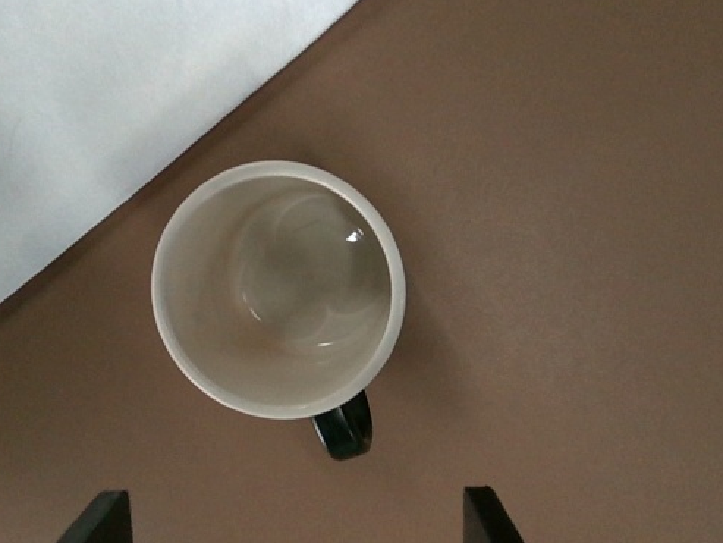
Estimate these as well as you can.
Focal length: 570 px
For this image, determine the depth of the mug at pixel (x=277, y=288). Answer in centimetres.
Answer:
29.1 centimetres
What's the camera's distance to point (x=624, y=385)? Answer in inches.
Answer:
11.1 inches
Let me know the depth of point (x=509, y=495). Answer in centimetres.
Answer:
29.0 centimetres
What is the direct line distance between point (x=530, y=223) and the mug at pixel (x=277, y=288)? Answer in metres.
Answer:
0.129 metres
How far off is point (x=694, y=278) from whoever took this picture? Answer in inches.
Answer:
10.8 inches
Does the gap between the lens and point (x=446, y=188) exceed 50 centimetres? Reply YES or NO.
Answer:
NO
